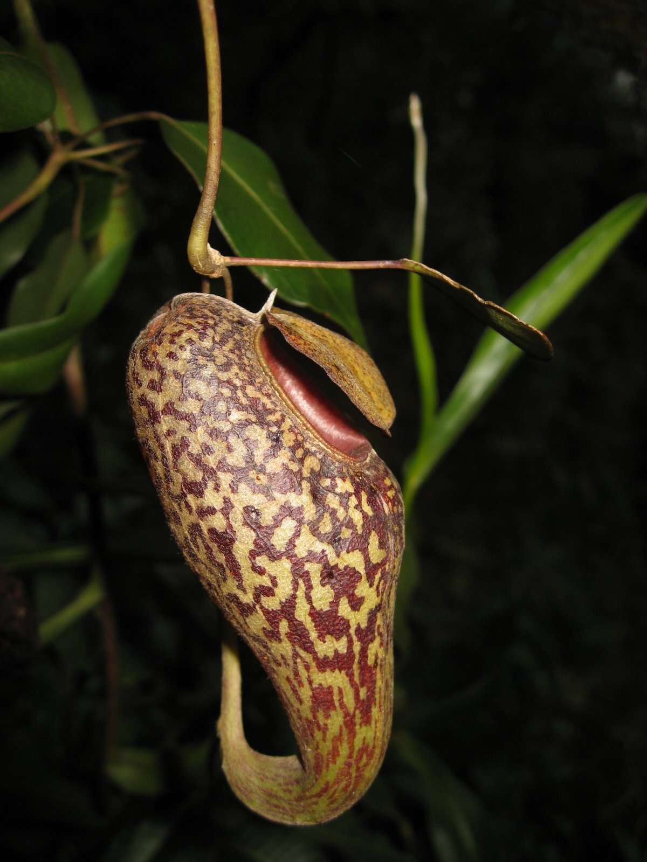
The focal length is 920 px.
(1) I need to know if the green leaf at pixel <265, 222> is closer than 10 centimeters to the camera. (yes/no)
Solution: No.
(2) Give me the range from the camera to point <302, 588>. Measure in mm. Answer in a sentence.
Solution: Point <302, 588> is at a depth of 204 millimeters.
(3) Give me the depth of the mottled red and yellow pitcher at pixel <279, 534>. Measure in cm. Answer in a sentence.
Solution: The mottled red and yellow pitcher at pixel <279, 534> sits 20.0 centimeters from the camera.
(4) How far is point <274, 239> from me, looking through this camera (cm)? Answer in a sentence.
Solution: From where the picture was taken, point <274, 239> is about 25.5 centimeters away.
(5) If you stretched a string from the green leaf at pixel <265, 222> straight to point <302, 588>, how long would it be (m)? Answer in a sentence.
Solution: The estimated distance from point <302, 588> to the green leaf at pixel <265, 222> is 0.108 meters.
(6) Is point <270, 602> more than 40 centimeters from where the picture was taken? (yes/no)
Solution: No.
